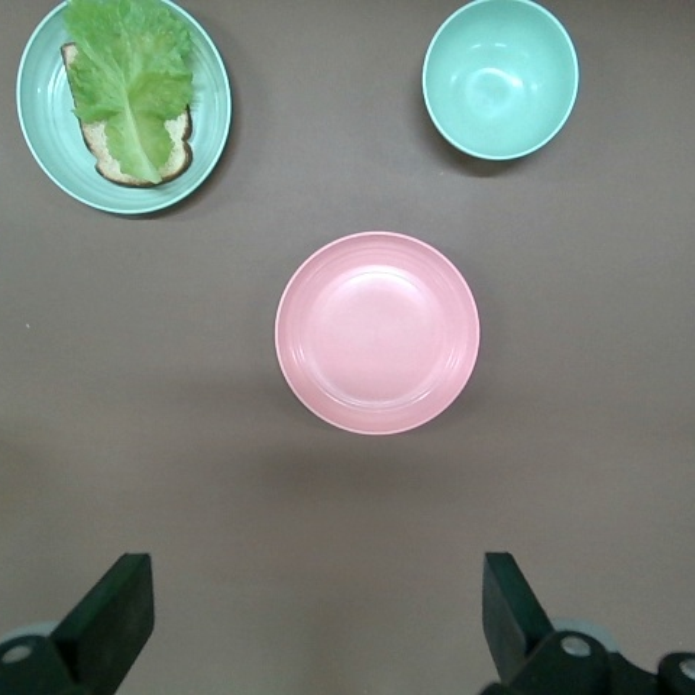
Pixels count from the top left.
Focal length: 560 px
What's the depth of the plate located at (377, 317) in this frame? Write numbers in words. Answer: fifty-six centimetres
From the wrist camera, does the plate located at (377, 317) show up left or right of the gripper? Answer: right
